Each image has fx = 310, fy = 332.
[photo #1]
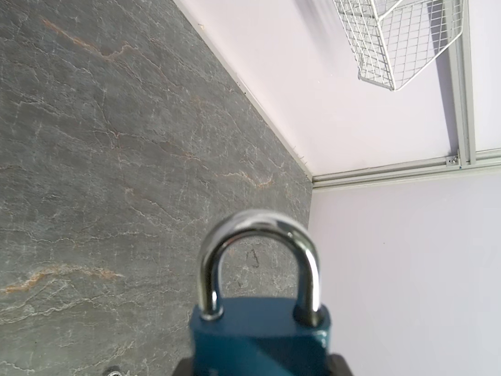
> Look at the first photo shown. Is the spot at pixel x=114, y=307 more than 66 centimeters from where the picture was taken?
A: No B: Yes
A
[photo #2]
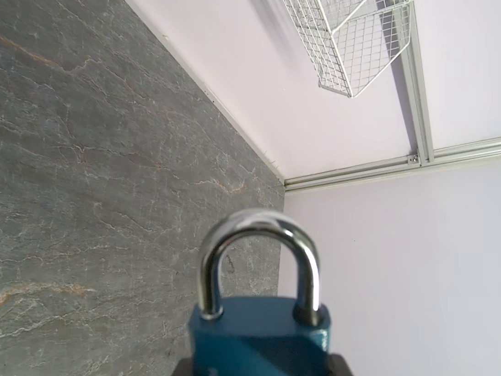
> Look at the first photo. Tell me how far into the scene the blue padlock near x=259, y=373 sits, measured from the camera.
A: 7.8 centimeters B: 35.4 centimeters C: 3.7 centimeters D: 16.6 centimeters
A
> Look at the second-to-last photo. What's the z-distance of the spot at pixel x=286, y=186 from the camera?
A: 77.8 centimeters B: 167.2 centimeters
A
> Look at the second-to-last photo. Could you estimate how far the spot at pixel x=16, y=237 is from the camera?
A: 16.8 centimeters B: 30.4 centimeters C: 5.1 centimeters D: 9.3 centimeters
B
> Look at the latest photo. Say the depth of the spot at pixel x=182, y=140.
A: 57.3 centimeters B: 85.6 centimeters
A
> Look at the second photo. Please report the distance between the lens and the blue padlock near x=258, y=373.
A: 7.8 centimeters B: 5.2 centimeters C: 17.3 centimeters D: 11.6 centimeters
A
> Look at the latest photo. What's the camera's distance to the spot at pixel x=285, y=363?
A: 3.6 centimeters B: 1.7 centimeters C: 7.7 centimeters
C
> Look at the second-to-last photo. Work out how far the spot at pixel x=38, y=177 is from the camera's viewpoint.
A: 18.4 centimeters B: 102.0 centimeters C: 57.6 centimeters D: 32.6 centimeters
D
